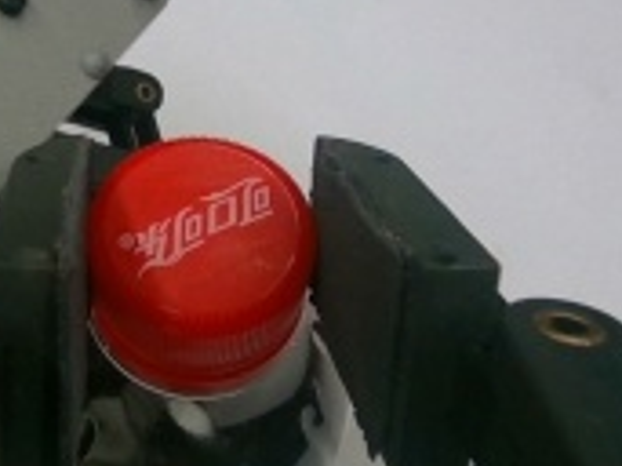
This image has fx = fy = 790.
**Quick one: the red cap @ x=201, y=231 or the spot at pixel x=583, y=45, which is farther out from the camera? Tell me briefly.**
Farther: the spot at pixel x=583, y=45

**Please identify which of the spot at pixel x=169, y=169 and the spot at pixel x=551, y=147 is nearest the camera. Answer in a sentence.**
The spot at pixel x=169, y=169 is closer.

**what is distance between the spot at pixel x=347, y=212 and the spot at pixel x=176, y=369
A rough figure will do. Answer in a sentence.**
It comes to 3cm.

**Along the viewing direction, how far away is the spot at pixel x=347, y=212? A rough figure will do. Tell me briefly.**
Close to 9cm.

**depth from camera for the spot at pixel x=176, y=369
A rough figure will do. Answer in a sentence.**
The camera is 9cm from the spot at pixel x=176, y=369.

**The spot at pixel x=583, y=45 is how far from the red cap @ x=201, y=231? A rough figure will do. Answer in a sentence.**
I'd say 33cm.

